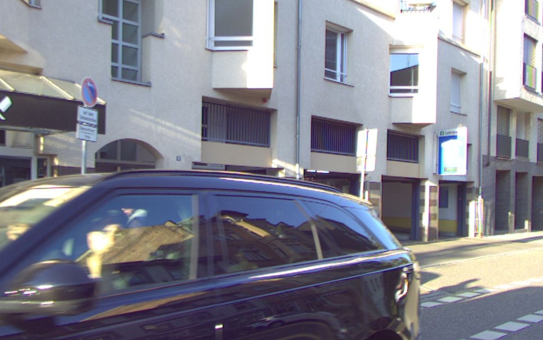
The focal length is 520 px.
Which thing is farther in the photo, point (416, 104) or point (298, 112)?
point (416, 104)

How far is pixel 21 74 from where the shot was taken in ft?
29.2

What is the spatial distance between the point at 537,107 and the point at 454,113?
8.72 metres

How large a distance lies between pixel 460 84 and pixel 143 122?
15692 mm

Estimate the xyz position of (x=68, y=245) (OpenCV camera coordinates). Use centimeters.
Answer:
(-131, 47, 321)

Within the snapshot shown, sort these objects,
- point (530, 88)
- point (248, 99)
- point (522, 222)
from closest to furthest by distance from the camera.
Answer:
point (248, 99) < point (530, 88) < point (522, 222)

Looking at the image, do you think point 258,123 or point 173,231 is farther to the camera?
point 258,123

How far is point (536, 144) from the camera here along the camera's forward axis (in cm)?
2795

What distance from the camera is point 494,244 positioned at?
1893cm

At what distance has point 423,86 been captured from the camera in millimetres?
18660

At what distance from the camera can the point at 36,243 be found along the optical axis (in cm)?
263

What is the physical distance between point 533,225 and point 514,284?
18769 mm

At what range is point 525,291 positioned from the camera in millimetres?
9790

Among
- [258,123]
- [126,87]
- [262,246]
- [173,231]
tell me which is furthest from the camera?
[258,123]

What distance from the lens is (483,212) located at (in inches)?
907

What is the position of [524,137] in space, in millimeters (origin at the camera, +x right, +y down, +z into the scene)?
(11865, -1438, 27045)

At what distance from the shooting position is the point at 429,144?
20.0 m

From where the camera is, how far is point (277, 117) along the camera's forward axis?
14.1 m

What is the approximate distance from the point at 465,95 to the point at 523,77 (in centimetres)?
306

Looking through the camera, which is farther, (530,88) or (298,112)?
(530,88)

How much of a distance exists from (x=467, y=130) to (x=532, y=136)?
9689 millimetres

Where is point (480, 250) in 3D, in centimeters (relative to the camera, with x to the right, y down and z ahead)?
(630, 241, 1698)

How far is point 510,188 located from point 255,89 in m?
17.6
